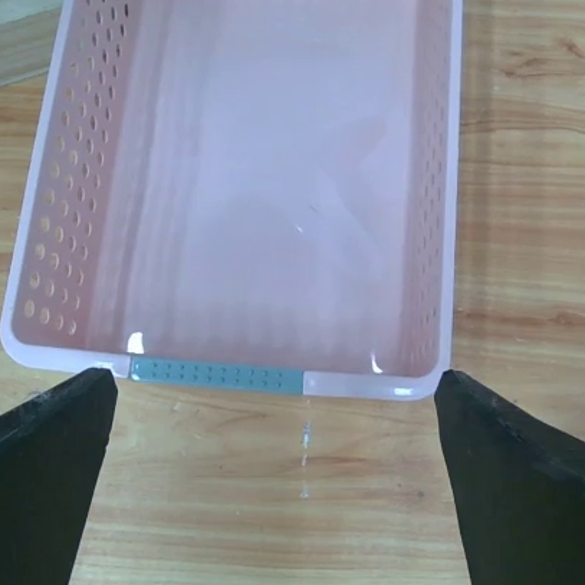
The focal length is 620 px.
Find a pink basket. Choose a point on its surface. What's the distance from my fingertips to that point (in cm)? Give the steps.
Where the fingertips would meet: at (274, 387), depth ≈ 14.9 cm
Pink basket: at (239, 229), depth ≈ 38.0 cm
Forward = object depth - fingertip depth = 38.0 - 14.9 = 23.1 cm
Right of the fingertips ≈ -3.1 cm
Down from the fingertips ≈ -6.6 cm
Total distance = √(forward² + right² + down²) = √(23.1² + (-3.1)² + (-6.6)²) = 24.2 cm
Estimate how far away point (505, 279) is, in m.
0.37
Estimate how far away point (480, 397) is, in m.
0.12
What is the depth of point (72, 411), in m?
0.12
